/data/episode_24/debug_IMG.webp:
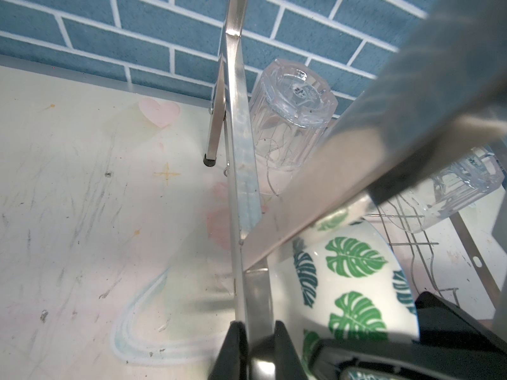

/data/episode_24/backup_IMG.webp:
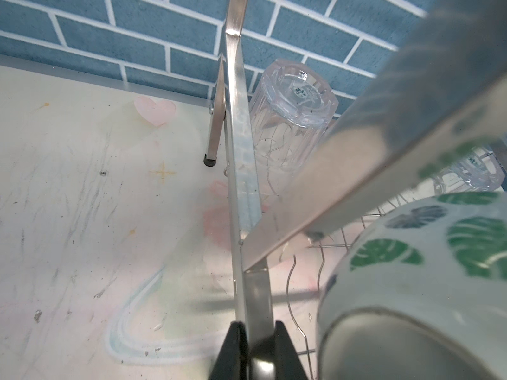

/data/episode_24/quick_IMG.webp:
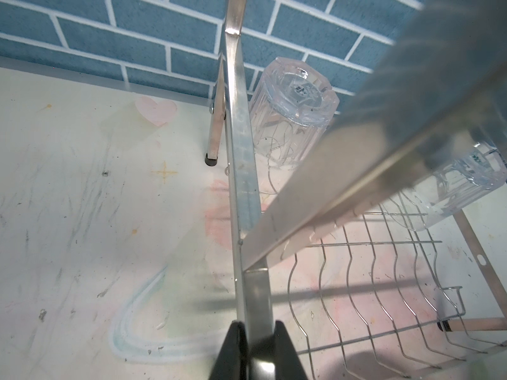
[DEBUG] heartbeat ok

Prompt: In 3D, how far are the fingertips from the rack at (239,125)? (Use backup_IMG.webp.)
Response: 9.0 cm

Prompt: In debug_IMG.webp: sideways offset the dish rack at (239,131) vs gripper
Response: left 0.6 cm

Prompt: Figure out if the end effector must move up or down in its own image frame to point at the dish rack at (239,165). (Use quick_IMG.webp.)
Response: up

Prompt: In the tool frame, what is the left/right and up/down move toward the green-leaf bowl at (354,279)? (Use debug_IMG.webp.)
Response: right 4.3 cm; up 2.1 cm

